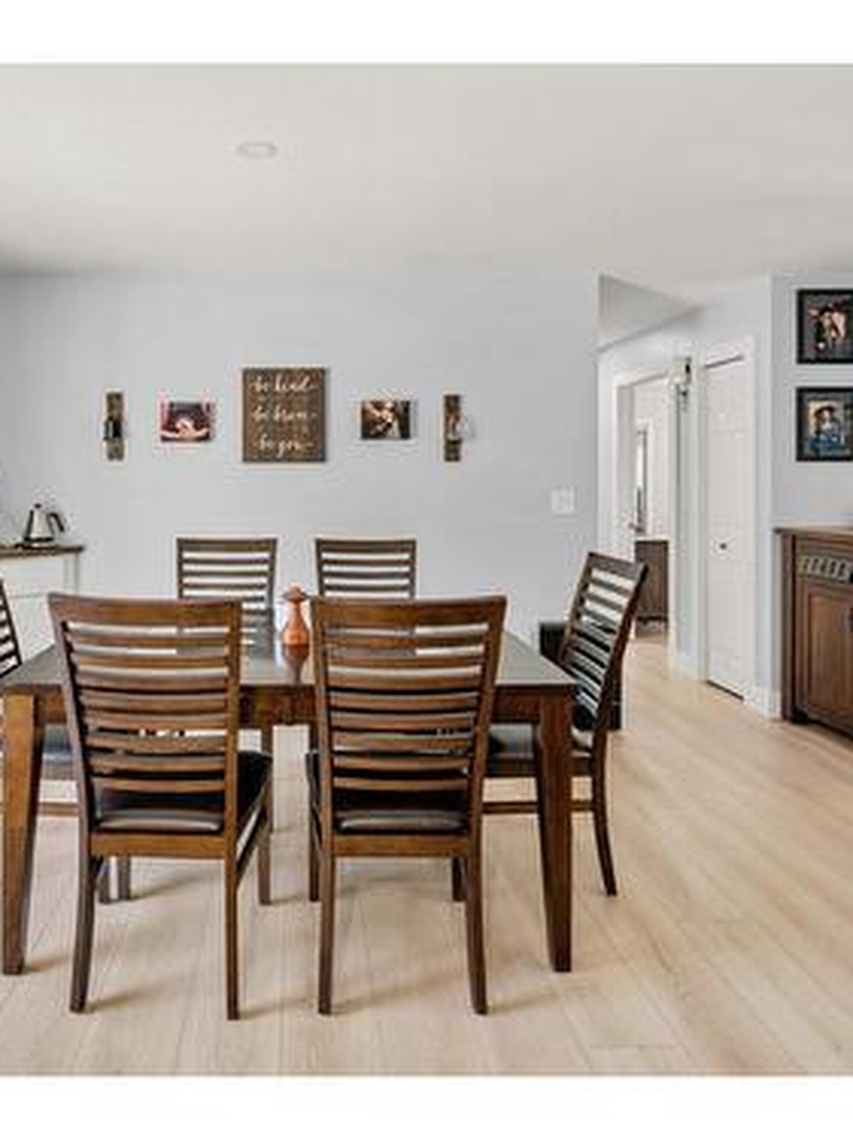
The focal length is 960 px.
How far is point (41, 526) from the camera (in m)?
5.039
